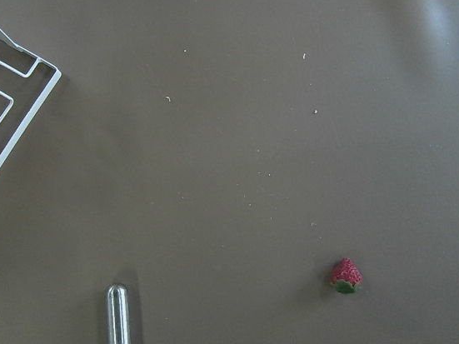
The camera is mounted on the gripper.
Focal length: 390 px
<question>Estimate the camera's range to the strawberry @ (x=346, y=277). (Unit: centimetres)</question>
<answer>around 41.5 centimetres</answer>
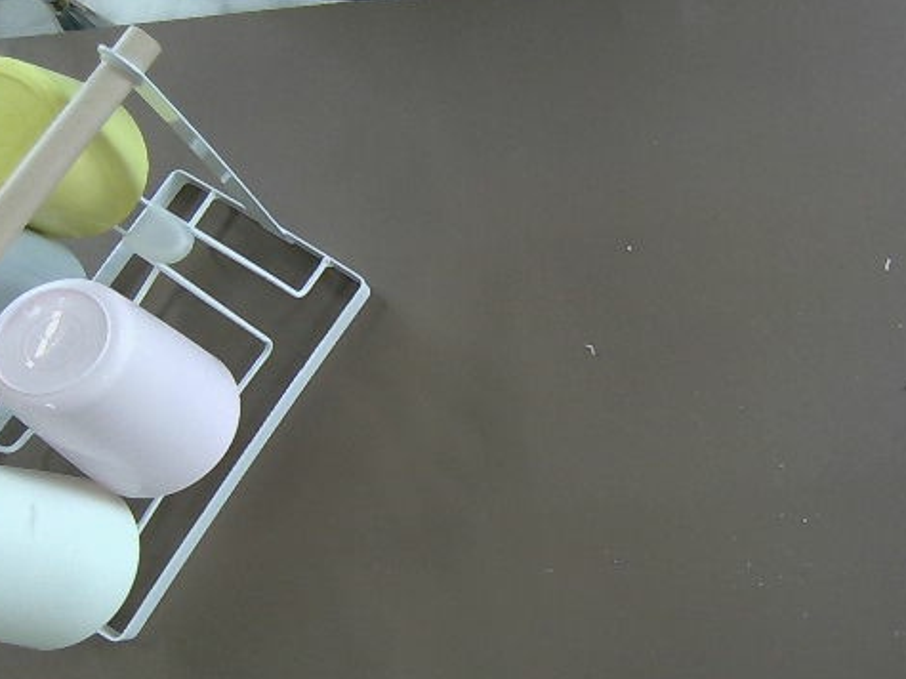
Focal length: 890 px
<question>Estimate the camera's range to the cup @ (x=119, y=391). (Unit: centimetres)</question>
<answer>around 33.2 centimetres</answer>
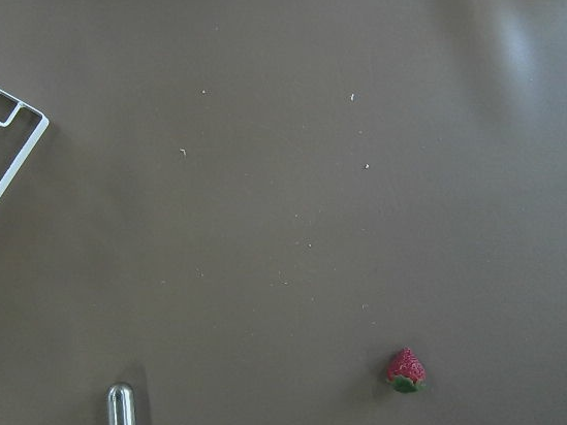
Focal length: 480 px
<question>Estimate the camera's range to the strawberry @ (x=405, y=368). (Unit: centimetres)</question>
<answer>around 41.5 centimetres</answer>
